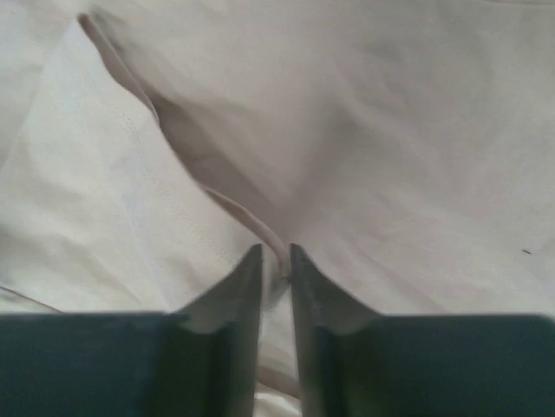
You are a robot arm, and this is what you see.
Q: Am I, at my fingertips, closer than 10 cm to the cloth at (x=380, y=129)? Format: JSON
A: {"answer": true}
